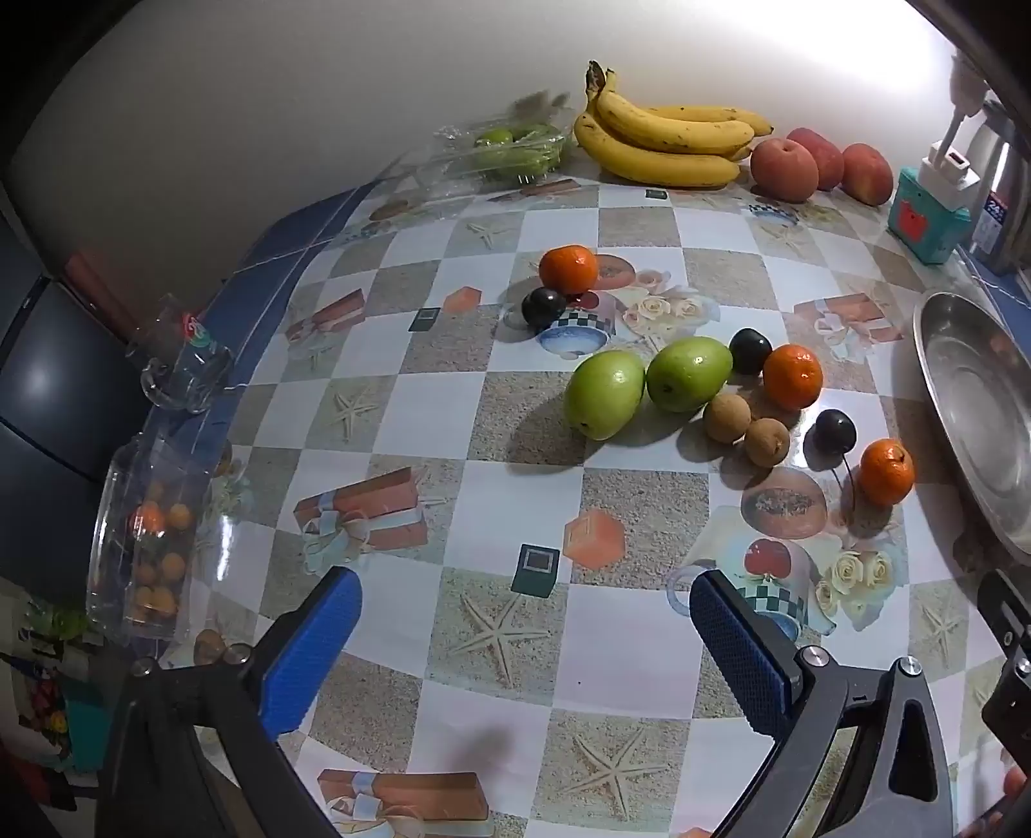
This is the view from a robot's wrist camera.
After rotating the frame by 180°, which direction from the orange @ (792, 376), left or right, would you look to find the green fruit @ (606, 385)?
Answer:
right
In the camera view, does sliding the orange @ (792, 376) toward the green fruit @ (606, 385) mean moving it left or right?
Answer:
left
